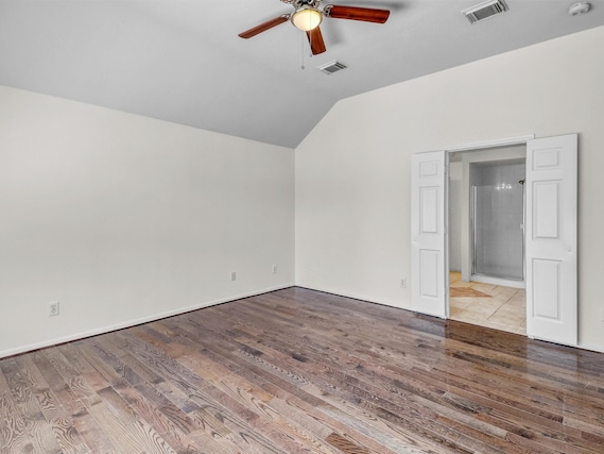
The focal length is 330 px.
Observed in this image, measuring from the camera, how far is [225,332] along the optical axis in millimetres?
3615

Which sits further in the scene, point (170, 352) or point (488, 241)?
point (488, 241)

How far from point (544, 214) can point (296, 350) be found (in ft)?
9.12

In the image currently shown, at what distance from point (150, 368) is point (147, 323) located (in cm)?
126

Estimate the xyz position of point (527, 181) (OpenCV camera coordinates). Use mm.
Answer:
(2302, -466, 3332)

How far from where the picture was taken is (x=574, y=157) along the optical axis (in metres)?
3.07

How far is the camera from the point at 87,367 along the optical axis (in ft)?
9.24

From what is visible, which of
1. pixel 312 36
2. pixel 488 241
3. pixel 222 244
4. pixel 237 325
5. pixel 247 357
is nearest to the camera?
pixel 312 36

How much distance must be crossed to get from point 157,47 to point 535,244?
418 centimetres

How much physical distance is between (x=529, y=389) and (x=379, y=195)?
281 cm

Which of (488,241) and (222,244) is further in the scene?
(488,241)

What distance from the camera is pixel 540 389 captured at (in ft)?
7.83

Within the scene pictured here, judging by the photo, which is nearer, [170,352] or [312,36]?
[312,36]

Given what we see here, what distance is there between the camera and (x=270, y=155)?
212 inches

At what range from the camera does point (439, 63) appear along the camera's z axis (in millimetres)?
3711

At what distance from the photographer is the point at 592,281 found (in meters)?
3.06

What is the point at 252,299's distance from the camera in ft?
16.3

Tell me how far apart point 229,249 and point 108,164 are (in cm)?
192

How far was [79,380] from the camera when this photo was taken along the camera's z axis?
2.60m

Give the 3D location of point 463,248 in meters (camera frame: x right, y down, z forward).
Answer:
(3.07, 0.40, 6.21)

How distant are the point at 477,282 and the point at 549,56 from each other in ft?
13.3

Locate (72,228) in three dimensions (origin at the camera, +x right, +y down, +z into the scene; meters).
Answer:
(-2.36, 0.01, 3.38)

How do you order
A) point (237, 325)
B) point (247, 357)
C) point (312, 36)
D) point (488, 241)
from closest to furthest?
point (312, 36) → point (247, 357) → point (237, 325) → point (488, 241)
